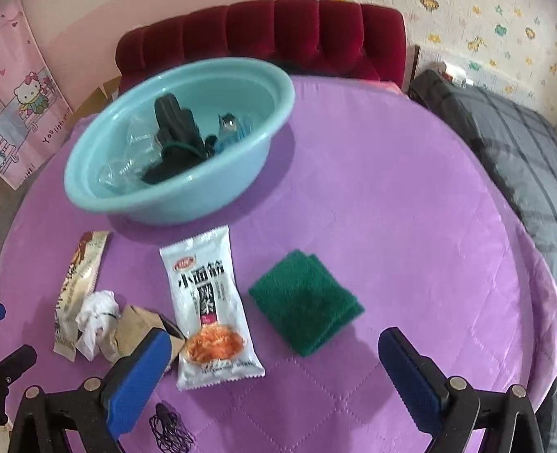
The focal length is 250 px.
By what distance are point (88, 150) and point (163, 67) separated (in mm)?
877

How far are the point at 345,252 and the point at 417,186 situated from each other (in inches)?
4.92

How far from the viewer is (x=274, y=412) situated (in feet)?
0.509

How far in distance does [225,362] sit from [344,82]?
471mm

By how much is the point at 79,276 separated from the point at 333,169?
31.5 cm

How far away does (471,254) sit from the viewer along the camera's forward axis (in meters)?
0.204

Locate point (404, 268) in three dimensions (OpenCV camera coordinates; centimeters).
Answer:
(11.5, 3.6, 20.7)

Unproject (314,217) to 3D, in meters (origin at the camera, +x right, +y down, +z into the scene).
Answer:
(0.035, -0.010, 0.247)

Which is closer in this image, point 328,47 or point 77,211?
point 77,211

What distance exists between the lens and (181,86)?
0.313 meters

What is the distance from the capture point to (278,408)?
15.7cm

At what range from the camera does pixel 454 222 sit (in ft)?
0.741

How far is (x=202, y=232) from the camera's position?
0.251 meters

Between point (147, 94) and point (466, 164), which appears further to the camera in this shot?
point (147, 94)

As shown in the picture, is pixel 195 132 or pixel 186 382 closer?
pixel 186 382

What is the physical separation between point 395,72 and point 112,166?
1.058 metres

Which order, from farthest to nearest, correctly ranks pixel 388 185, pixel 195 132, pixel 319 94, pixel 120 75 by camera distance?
pixel 120 75 > pixel 319 94 > pixel 195 132 > pixel 388 185

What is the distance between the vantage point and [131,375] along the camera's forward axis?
2.60 inches

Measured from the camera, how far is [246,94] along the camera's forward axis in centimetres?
30.1

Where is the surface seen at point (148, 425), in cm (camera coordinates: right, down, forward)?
(-11.7, 17.2, 15.0)

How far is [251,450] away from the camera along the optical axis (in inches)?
5.44

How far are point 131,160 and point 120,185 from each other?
0.031 m

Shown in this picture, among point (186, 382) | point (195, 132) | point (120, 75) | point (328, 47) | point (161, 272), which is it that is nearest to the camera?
point (186, 382)
